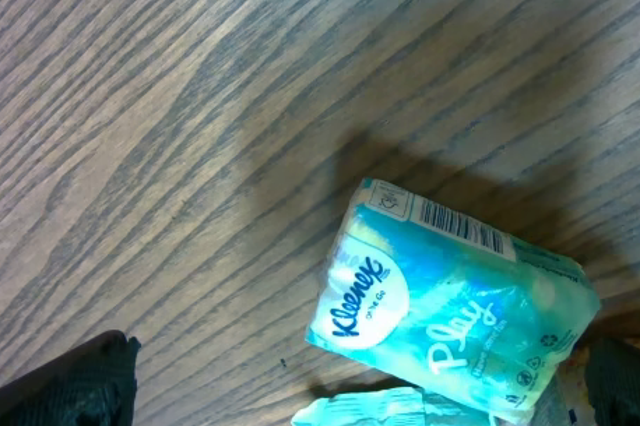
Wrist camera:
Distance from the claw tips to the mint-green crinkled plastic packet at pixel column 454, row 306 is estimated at 1.6 in.
